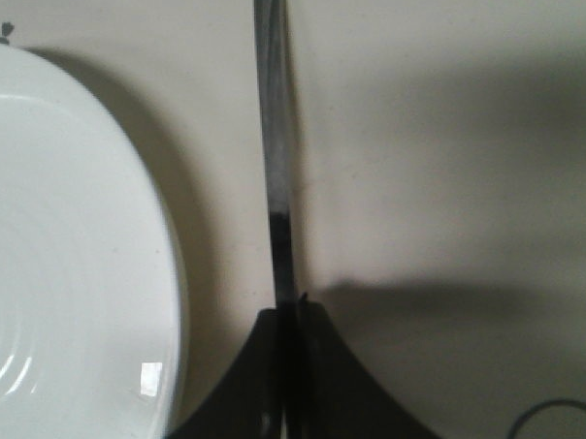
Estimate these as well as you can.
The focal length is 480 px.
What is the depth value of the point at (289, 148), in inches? 5 inches
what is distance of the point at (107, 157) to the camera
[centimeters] 14 centimeters
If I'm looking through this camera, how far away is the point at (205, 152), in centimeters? 14 centimeters
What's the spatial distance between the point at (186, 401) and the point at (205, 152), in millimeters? 74 millimeters
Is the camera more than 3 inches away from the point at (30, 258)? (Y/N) Y
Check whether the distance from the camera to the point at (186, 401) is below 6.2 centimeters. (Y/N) N
